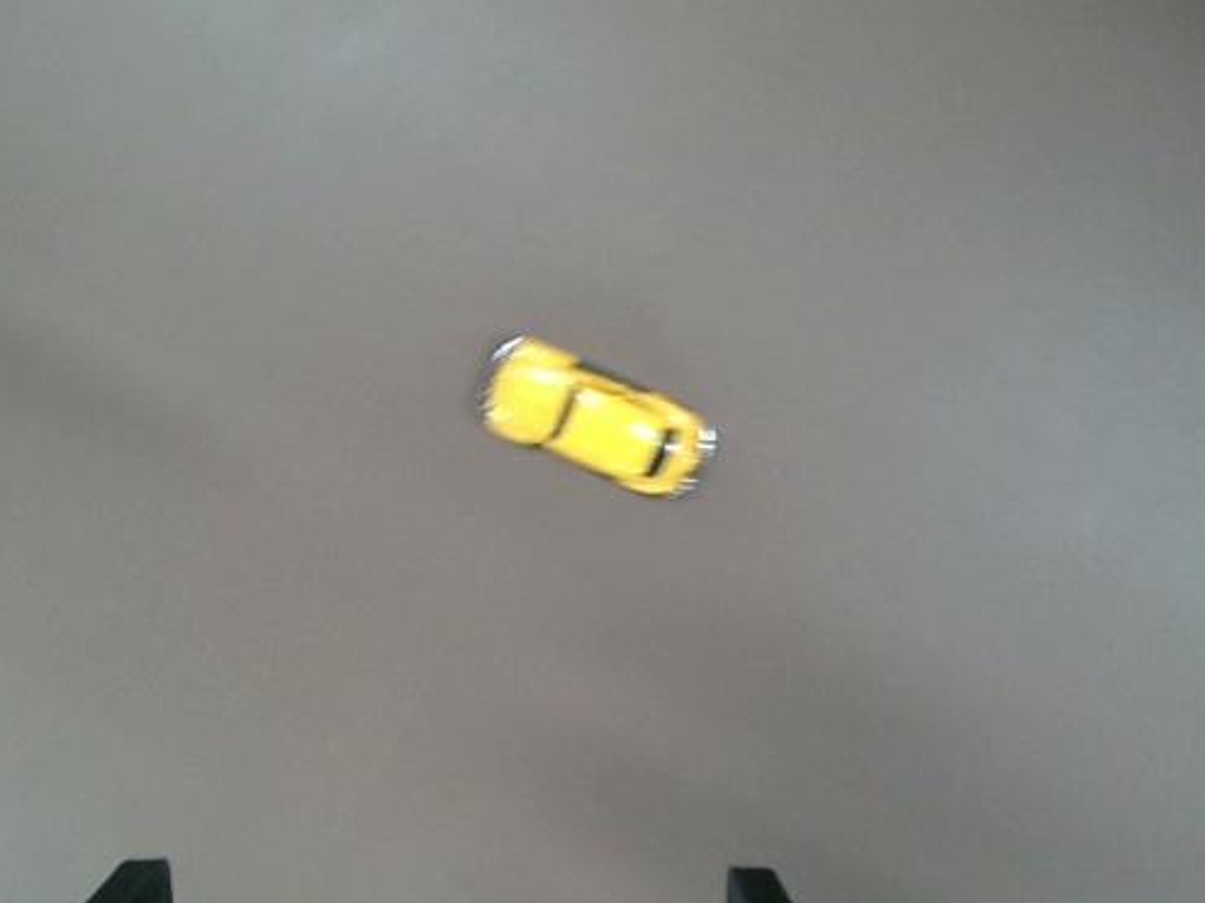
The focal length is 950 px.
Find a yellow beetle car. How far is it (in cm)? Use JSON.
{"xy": [548, 400], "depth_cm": 43.7}
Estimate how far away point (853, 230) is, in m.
0.439
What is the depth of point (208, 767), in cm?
53.6
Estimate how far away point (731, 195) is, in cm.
44.1
